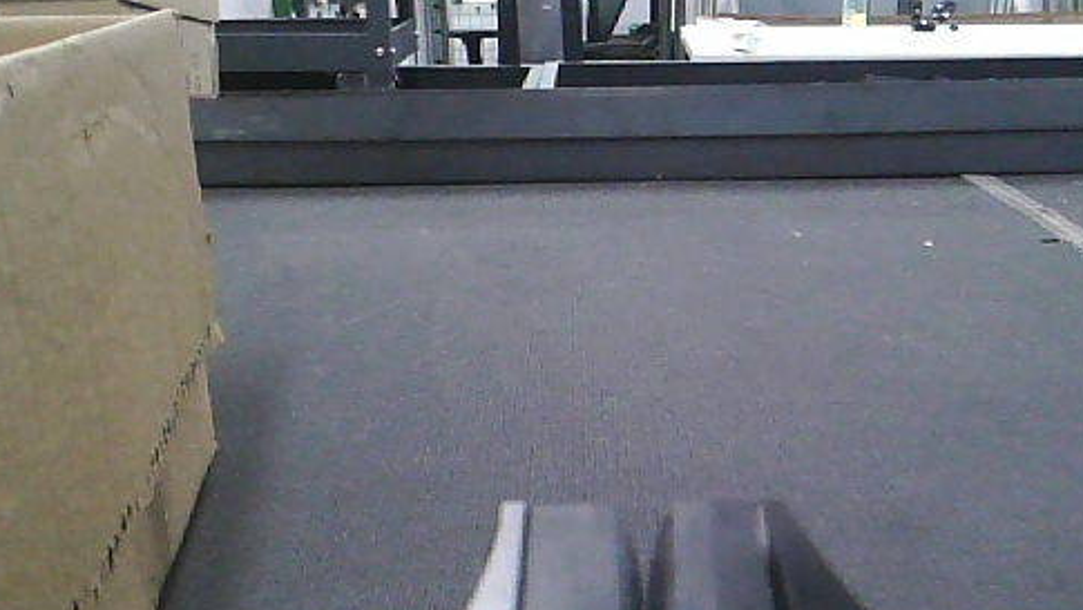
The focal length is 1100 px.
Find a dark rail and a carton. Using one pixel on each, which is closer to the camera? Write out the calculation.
Dark rail: at (767, 124), depth ≈ 96.8 cm
Carton: at (52, 385), depth ≈ 28.1 cm
Depths: 28.1 < 96.8
Closer: carton
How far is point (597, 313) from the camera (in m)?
0.680
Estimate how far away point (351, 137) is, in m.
0.951
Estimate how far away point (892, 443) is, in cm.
51.5
